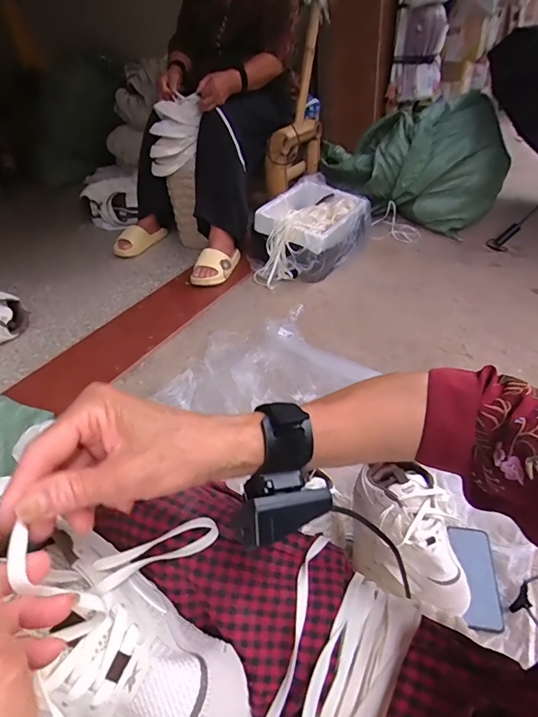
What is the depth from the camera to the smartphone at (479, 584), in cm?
71.8
